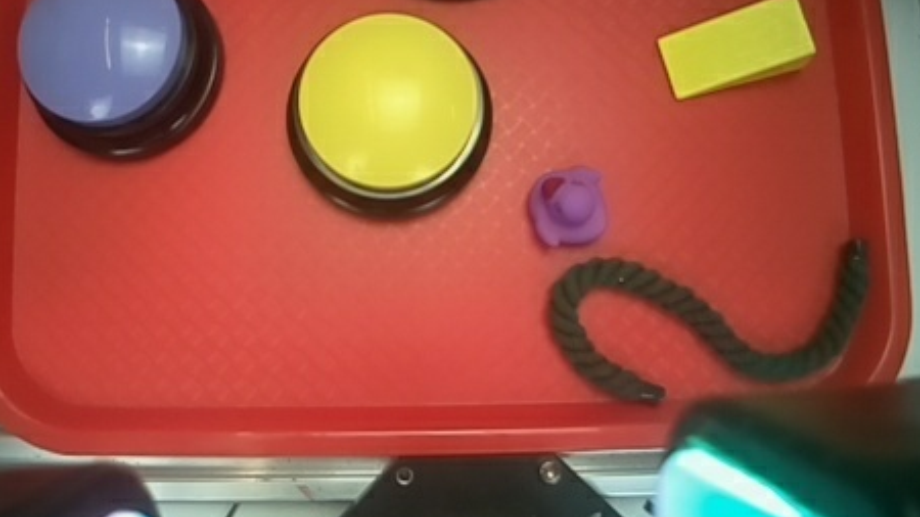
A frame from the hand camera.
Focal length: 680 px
From one end to the other, the yellow wedge at (739, 43) is roughly 6.4 centimetres.
The vector from the yellow wedge at (739, 43) to the red tray at (211, 356) has a length of 27.0 centimetres.
Straight-line distance, the yellow button at (391, 103) to the purple duck at (567, 205): 8.2 centimetres.
In reality, the yellow button at (391, 103) is 7.9 centimetres wide.
